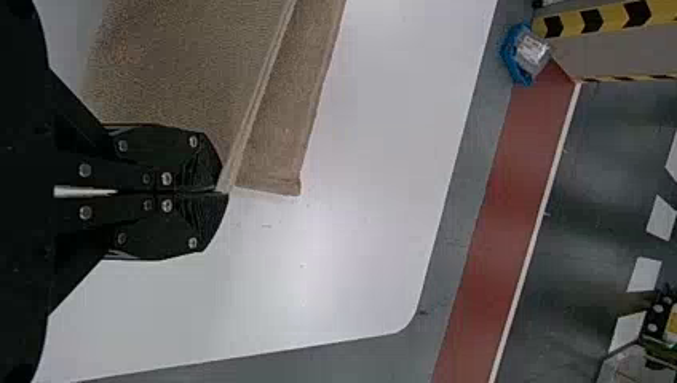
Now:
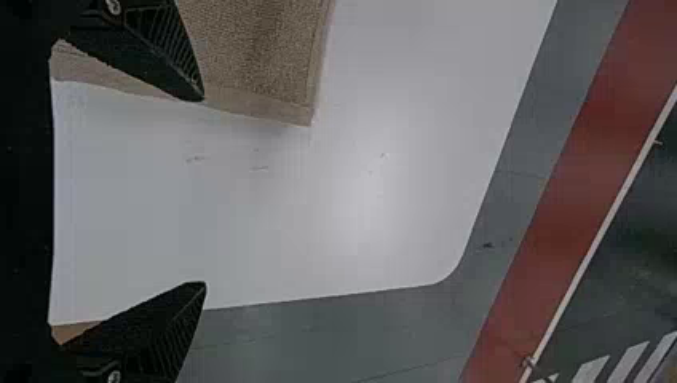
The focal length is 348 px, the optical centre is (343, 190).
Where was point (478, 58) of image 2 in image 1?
[420, 146]
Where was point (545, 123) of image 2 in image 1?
[460, 199]
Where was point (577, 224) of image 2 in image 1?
[496, 288]
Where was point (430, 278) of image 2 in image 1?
[391, 327]
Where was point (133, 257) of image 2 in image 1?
[149, 311]
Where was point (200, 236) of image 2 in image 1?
[209, 291]
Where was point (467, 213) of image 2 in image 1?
[418, 268]
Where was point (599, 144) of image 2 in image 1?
[504, 216]
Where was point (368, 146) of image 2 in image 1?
[345, 211]
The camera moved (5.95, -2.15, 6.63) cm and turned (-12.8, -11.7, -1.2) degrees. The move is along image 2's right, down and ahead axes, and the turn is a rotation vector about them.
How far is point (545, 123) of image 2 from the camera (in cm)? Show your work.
In image 1: (460, 199)
Lens distortion: small
With the camera's turn undone = (460, 199) rotated by (12.8, 11.7, 1.2) degrees = (550, 121)
Parallax in x = 550 − 545 = 5 px, too small to triangulate
Estimated depth ≈ 170.9 cm
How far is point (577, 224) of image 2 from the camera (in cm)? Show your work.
In image 1: (496, 288)
Lens distortion: small
With the camera's turn undone = (496, 288) rotated by (12.8, 11.7, 1.2) degrees = (580, 218)
Parallax in y = 218 − 224 = -6 px, too small to triangulate
Estimated depth ≈ 223.9 cm
